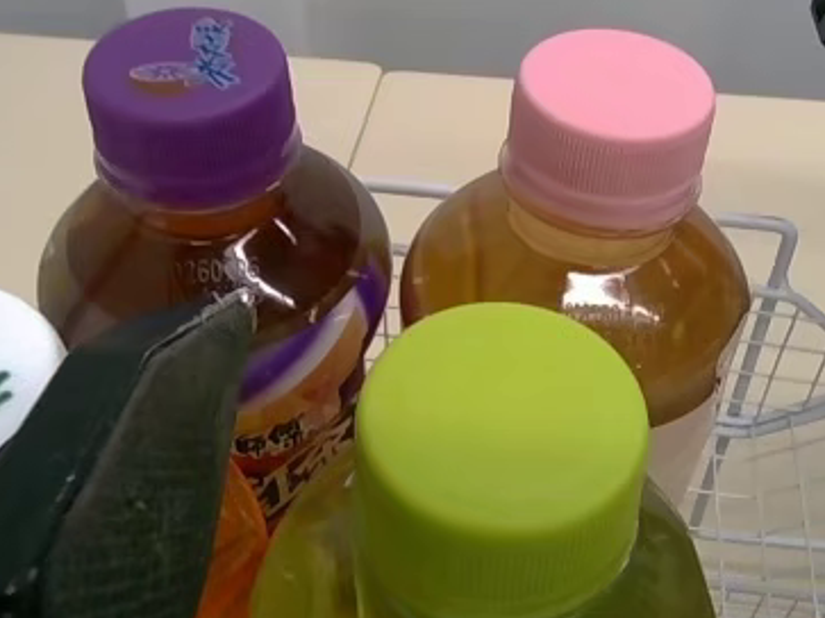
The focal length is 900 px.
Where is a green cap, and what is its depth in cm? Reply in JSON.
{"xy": [498, 460], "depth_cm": 7.8}
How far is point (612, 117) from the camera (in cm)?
12.3
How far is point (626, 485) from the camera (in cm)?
7.9
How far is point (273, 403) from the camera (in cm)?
14.6
